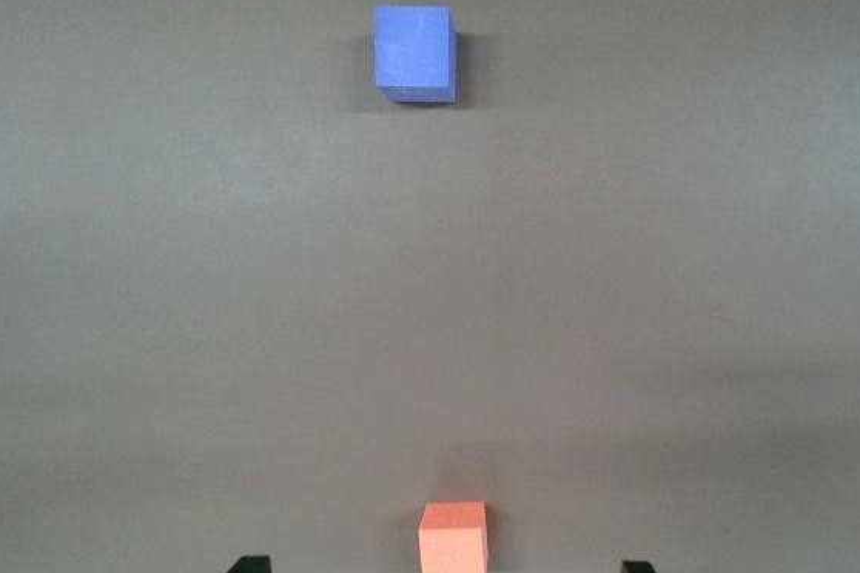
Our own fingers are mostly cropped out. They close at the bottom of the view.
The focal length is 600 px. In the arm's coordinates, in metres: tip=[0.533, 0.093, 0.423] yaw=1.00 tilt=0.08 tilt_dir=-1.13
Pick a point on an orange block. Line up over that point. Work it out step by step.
Orange block: at (453, 526)
Going straight down, the gripper lands at: (493, 337)
Gap right in the picture ≈ -0.039 m
Gap up in the picture ≈ -0.177 m
Picture right, in the arm's axes = (cos(yaw), sin(yaw)) = (cos(1.00), sin(1.00)) = (0.540, 0.841)
Picture up, in the arm's axes = (-sin(yaw), cos(yaw)) = (-0.841, 0.540)
Move = gap right · picture right + gap up · picture up = -0.039 · (0.540, 0.841) + (-0.177) · (-0.841, 0.540) = (0.128, -0.128) m
Goal = tip + move = (0.533, 0.093) + (0.128, -0.128) = (0.661, -0.035) m
Distance to move = √(0.128² + (-0.128)²) = 0.181 m
Already lined up (within 0.02 m)? 0.181 ≥ 0.02, so no
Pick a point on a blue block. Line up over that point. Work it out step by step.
Blue block: at (413, 36)
Going straight down, the gripper lands at: (493, 337)
Gap right in the picture ≈ -0.059 m
Gap up in the picture ≈ 0.255 m
Picture right, in the arm's axes = (cos(yaw), sin(yaw)) = (cos(1.00), sin(1.00)) = (0.540, 0.841)
Picture up, in the arm's axes = (-sin(yaw), cos(yaw)) = (-0.841, 0.540)
Move = gap right · picture right + gap up · picture up = -0.059 · (0.540, 0.841) + 0.255 · (-0.841, 0.540) = (-0.246, 0.088) m
Goal = tip + move = (0.533, 0.093) + (-0.246, 0.088) = (0.287, 0.181) m
Distance to move = √((-0.246)² + 0.088²) = 0.261 m
Already lined up (within 0.02 m)? 0.261 ≥ 0.02, so no
